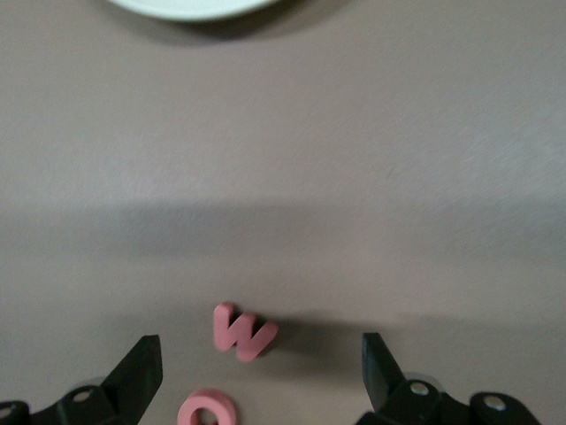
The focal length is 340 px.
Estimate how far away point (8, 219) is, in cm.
22.0
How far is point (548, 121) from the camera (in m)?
0.164
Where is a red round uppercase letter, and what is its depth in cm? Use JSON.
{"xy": [208, 410], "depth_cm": 20.2}
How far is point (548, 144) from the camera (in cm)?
16.4
